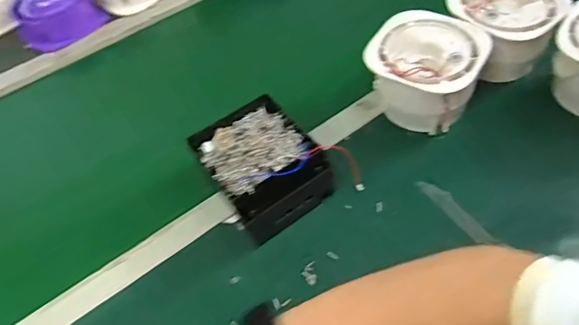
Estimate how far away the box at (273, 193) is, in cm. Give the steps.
Edges: (232, 111), (302, 216)
Actual size ≈ 15.2 cm
Size in the image = √((302 − 232)² + (216 − 111)²) = 126 px
Focal length ≈ 470 px
Depth = focal length × actual size ÷ size in the image = 470 × 15.2 ÷ 126 = 56.7 cm
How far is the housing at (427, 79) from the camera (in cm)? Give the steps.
Edges: (443, 14), (396, 125)
Actual size ≈ 15.6 cm
Size in the image = √((443 − 396)² + (125 − 14)²) = 121 px
Depth = focal length × actual size ÷ size in the image = 470 × 15.6 ÷ 121 = 60.6 cm
